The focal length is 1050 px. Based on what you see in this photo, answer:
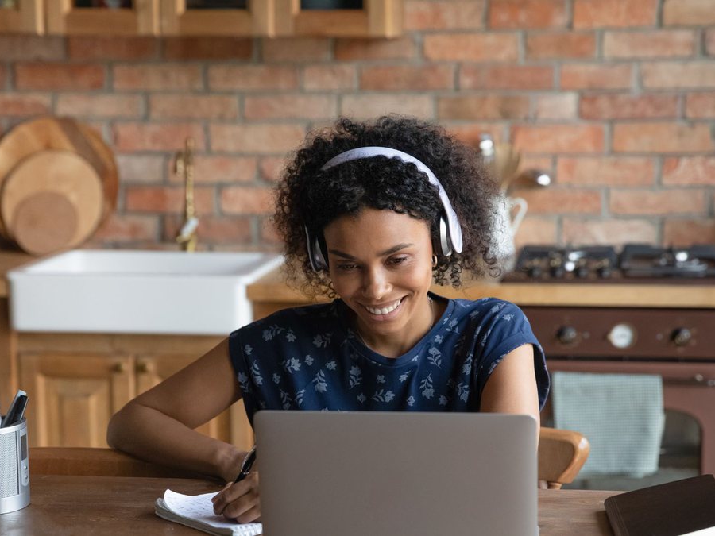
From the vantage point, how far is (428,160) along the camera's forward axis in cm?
156

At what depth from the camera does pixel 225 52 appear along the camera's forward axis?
10.2ft

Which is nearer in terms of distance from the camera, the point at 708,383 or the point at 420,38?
the point at 708,383

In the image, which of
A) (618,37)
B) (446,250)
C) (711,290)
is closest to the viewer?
(446,250)

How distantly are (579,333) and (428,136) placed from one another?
1065 mm

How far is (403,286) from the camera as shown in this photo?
149 cm

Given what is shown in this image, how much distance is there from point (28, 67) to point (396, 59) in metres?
1.12

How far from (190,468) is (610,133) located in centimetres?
185

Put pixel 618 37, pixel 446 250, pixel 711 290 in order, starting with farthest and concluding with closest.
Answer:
pixel 618 37 > pixel 711 290 > pixel 446 250

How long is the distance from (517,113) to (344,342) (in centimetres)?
158

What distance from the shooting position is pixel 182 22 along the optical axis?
281 centimetres

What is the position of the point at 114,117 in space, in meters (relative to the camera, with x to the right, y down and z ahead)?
(-0.73, -0.45, 3.19)

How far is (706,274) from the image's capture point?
8.34 ft

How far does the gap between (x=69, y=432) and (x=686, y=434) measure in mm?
1556

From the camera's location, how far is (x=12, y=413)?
134 centimetres

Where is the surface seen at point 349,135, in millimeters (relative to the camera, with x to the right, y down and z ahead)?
(-13, -202, 1607)

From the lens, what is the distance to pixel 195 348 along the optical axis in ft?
8.71

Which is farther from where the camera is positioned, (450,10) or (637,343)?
(450,10)

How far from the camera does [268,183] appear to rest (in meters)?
3.14

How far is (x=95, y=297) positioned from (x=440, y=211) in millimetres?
1338

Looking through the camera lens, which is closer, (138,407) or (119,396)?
(138,407)

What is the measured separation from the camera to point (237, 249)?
318 centimetres

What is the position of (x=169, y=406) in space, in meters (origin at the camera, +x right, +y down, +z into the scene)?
(-0.30, 0.22, 1.67)
